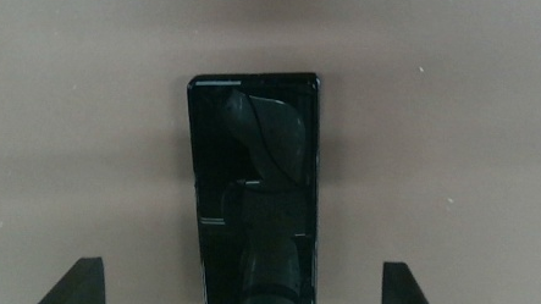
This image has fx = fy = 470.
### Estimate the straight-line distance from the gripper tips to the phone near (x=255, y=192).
0.106 m

